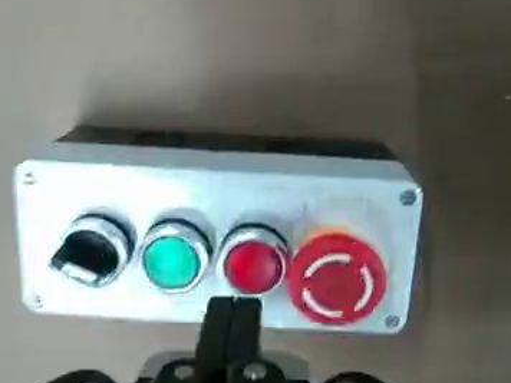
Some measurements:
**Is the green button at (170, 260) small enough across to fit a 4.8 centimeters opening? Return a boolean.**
true

